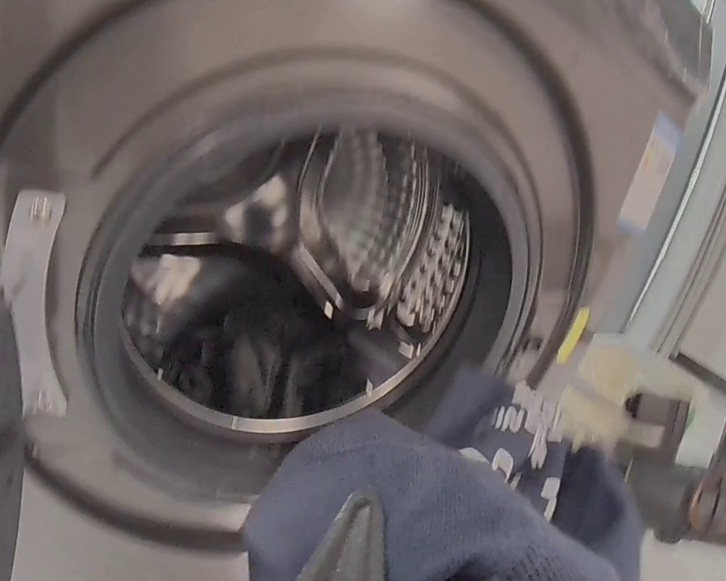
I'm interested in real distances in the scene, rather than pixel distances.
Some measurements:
Query: Distance from the spot at pixel (331, 258) to the spot at pixel (76, 569)?
Result: 45.9 cm
Query: Is it the case that the spot at pixel (620, 92) is closer to the camera than the spot at pixel (719, 41)? Write 1 for yes and 0 for no.
Result: 1
Query: Straight-line distance, the spot at pixel (562, 32) to the spot at pixel (720, 98)?
Result: 208.1 cm
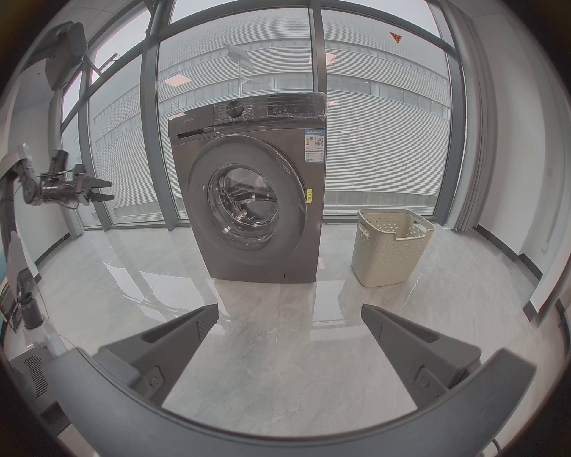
Query: Distance from the spot at pixel (153, 232) to the spot at pixel (317, 296)?
Result: 173.7 cm
Query: Is it the case that the spot at pixel (302, 297) is closer to the camera than the spot at pixel (153, 232)? Write 1 for yes and 0 for no.
Result: 1
Query: Straight-line distance, the spot at pixel (274, 278) to the spot at pixel (302, 297)?
Result: 16.8 cm
